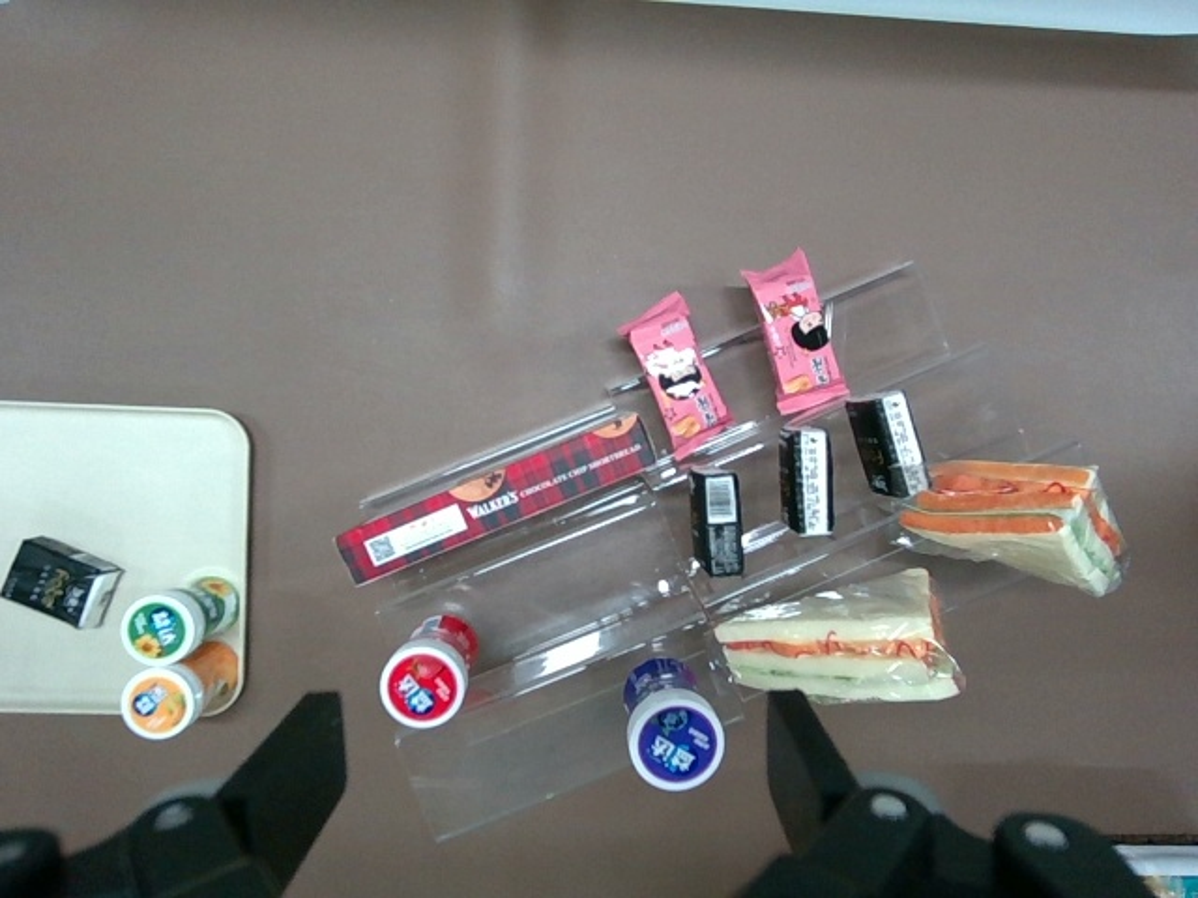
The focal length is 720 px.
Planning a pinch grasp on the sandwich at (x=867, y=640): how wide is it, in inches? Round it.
Around 3in across.

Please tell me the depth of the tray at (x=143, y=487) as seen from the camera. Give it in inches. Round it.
That's 24in.

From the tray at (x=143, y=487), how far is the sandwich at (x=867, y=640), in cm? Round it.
approx 59cm

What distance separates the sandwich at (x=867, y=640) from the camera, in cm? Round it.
Close to 41cm.

